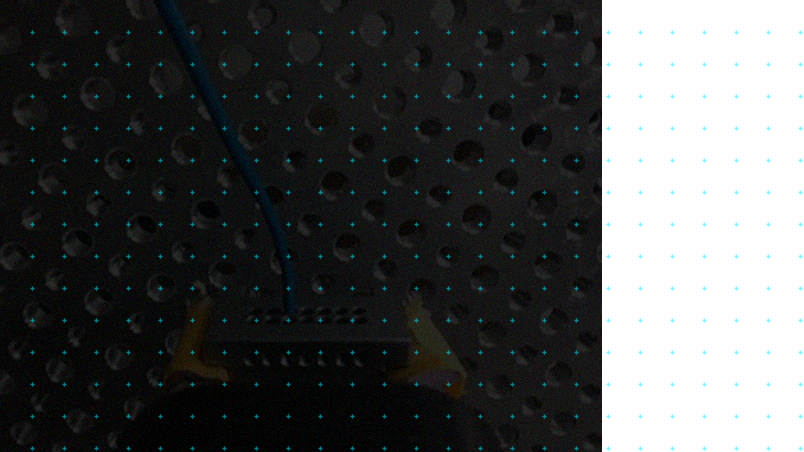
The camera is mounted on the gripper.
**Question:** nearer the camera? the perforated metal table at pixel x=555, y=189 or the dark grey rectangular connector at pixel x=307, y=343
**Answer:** The dark grey rectangular connector

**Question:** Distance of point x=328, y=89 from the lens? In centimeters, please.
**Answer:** 16.3 centimetres

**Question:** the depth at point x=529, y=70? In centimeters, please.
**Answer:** 16.7 centimetres

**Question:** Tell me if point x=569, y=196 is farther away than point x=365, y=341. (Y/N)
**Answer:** Y

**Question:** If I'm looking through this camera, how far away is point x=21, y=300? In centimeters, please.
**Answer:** 17.8 centimetres

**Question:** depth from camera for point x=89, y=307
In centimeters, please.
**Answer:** 17.9 centimetres

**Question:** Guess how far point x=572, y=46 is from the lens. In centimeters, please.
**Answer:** 16.2 centimetres

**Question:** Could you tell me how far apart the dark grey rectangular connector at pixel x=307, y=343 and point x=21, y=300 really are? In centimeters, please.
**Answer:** 11.1 centimetres

